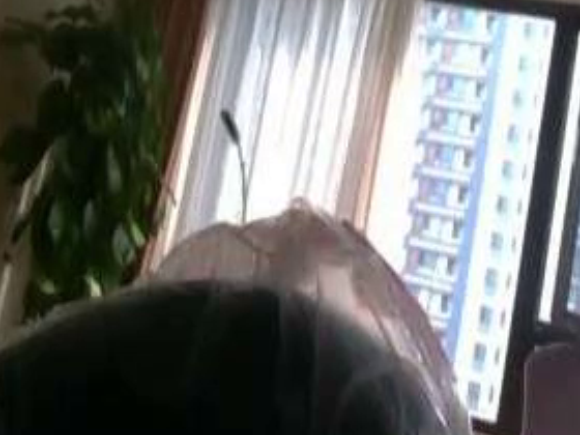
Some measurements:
Where along the depth axis is the spot at pixel (535, 146), counting from the camera in cm? A rough figure will do. Say it as you would aloud.

Three hundred fifty-one centimetres.

dist the spot at pixel (216, 175) to the spot at pixel (154, 390) in cm? A rough figure will do. Say it as you would aloud.

Three hundred fifty-seven centimetres.

Calculate the distance from the spot at pixel (400, 121) to the spot at pixel (496, 79). (Unit: cm) A rough figure will do. Say it as you would aloud.

Fifty-eight centimetres.

How far apart, point to point, are the spot at pixel (535, 146) and the spot at pixel (527, 309) in cm? A rough figure will do. Say it as you would aloud.

Sixty-eight centimetres.

What distance is the spot at pixel (154, 390) from the camera at in cm? A rough figure will do. Say it as you would aloud.

Twenty-four centimetres.

closer one? the spot at pixel (216, 175) / the spot at pixel (349, 404)

The spot at pixel (349, 404).

Let me know the depth of the spot at pixel (400, 121). (Unit: cm) A rough figure will do. Say it as you would aloud.

Three hundred fifty-seven centimetres.

What is the distance between the camera and the spot at pixel (496, 79) in cm? A rough figure will do. Say it as you would aloud.

Three hundred sixty-three centimetres.

